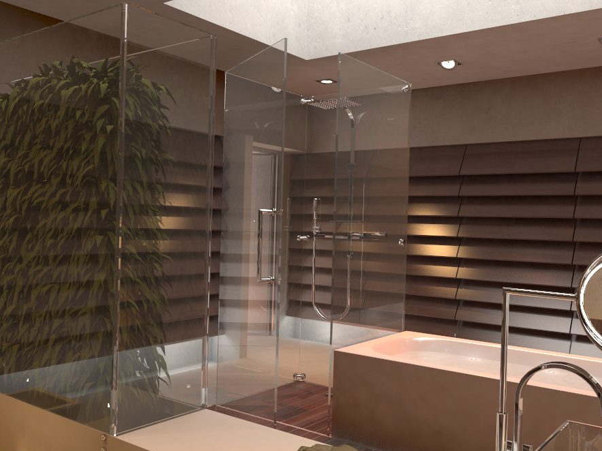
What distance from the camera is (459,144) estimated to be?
5.66m

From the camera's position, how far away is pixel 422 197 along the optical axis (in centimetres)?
586

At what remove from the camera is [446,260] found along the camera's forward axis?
5.68 m

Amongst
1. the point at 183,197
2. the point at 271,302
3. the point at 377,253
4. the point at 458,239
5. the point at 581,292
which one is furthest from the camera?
the point at 458,239

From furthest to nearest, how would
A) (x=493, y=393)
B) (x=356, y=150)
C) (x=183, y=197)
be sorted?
(x=356, y=150), (x=493, y=393), (x=183, y=197)

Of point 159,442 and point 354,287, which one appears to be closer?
point 159,442

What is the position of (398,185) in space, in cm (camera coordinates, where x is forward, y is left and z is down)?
(406, -65, -27)

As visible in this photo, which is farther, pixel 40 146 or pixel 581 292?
pixel 40 146

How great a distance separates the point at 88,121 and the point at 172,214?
1.18ft

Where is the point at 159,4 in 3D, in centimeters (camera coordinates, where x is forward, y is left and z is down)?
(360, 84, -132)

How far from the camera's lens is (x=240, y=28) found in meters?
4.12

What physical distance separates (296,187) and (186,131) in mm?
2792

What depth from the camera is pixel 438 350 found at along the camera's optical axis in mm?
3887

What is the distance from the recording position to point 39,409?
189cm

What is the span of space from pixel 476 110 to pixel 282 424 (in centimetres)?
340

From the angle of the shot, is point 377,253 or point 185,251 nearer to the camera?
point 185,251

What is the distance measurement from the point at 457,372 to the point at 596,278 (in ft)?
7.25

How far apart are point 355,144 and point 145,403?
2.26 meters

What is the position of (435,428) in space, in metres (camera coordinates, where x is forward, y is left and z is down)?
(3.07, -0.68, 1.03)

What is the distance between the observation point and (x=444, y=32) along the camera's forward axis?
4.05 m

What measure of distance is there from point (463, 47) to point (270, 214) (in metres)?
2.04

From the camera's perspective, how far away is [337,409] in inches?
135

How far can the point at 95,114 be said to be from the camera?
1.73 meters
